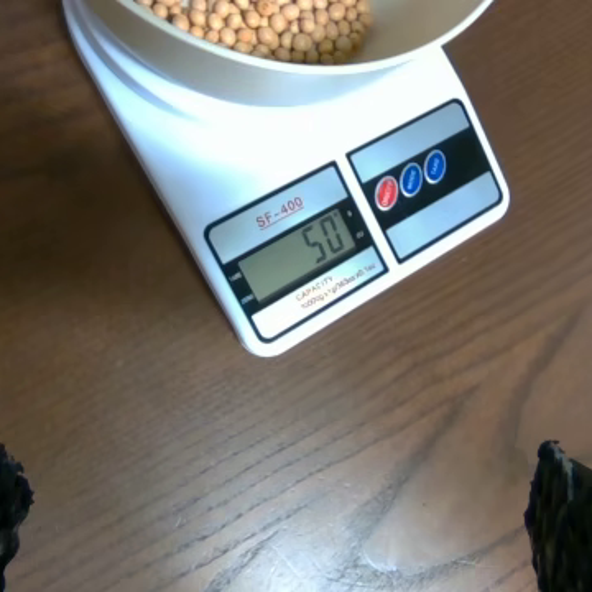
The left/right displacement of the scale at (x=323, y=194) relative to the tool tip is 0.7 inches right.
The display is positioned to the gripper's right.
